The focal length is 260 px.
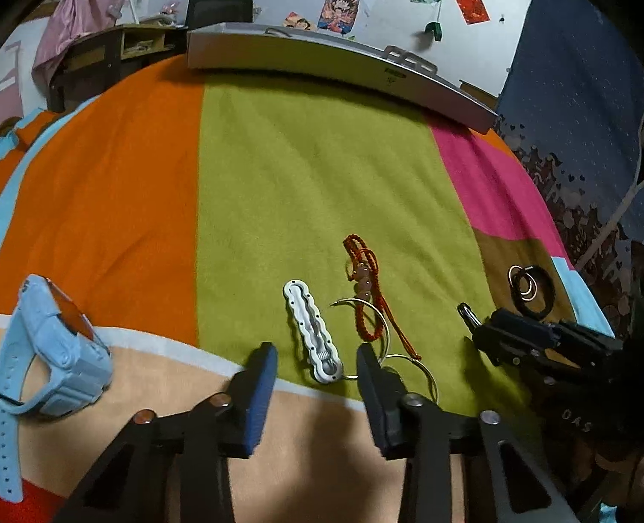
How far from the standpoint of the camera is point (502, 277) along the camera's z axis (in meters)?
0.194

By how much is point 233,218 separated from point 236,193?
1.8cm

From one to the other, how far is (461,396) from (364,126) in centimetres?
21.6

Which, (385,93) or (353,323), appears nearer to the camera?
(353,323)

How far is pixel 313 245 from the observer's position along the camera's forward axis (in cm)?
15.8

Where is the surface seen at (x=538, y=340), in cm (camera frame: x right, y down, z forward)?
(13.3, 4.4, 11.4)

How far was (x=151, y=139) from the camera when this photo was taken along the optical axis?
0.138 meters

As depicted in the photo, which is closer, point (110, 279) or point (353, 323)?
point (110, 279)

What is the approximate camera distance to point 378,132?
8.14 inches

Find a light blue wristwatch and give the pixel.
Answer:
(42,349)

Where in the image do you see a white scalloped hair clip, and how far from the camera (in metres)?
(314, 334), 0.126 metres

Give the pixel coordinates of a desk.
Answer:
(120,49)

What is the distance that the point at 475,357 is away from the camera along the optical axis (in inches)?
5.83

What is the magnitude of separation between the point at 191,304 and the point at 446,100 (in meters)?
0.292

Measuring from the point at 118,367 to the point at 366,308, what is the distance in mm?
130

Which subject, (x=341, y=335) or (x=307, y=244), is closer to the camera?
(x=341, y=335)

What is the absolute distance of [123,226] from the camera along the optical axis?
11.3cm

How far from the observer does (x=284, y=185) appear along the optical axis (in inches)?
6.55

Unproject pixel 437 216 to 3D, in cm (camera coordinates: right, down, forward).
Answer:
(9.6, -3.8, 20.3)

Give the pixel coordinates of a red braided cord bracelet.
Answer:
(365, 285)

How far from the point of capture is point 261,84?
17.9 cm
